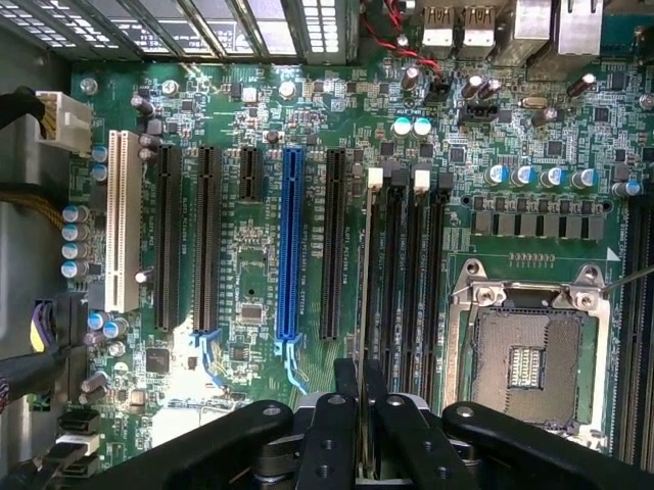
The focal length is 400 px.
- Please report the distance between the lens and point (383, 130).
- Close to 0.193 m.
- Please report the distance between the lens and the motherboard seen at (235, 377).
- Close to 0.202 m.
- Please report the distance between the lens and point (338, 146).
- Close to 0.195 m.
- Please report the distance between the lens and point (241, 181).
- Close to 0.189 m.
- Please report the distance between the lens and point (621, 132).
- Close to 0.188 m.
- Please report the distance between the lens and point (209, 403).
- Close to 0.203 m.
